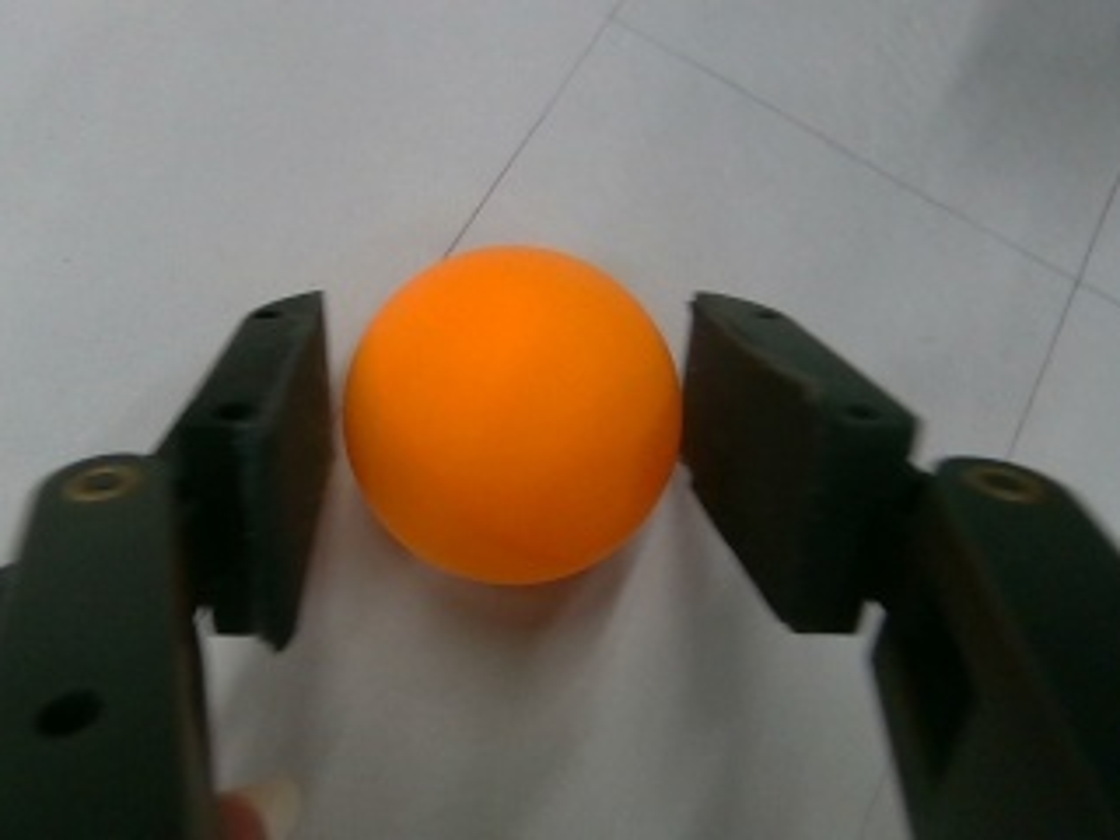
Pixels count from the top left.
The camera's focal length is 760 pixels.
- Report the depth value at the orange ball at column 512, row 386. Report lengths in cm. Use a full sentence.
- The orange ball at column 512, row 386 is at a depth of 8.0 centimeters.
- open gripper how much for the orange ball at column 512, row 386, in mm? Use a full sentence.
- The real-world width of the orange ball at column 512, row 386 is close to 38 millimeters.
